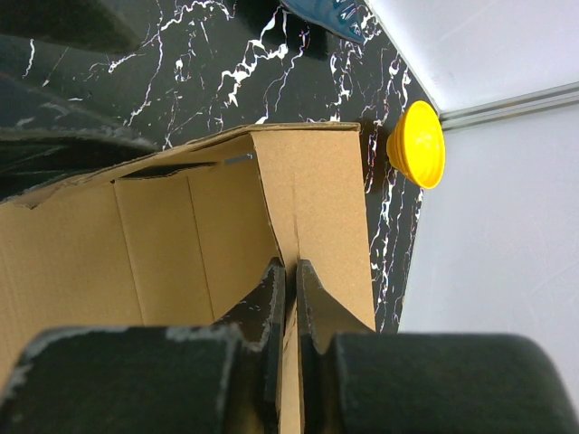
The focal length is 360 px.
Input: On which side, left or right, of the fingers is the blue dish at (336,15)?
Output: right
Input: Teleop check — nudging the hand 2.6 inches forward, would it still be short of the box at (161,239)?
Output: Yes
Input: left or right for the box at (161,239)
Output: left
